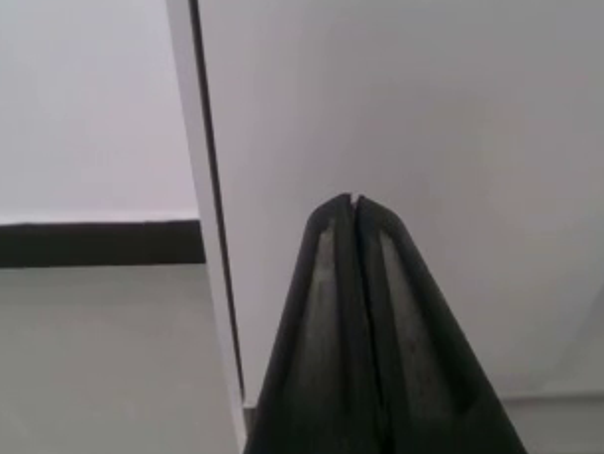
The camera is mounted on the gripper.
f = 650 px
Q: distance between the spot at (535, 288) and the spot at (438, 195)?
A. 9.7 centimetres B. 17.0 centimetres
A.
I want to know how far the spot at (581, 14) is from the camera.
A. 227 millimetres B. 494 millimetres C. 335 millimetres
A.
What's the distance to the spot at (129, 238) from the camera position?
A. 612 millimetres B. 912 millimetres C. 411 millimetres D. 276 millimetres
A.
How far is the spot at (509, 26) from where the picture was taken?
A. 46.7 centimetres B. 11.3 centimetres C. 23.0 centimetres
C.
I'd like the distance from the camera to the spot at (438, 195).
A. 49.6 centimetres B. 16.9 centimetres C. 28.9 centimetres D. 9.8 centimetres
C.
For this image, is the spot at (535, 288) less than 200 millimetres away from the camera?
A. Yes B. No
B.
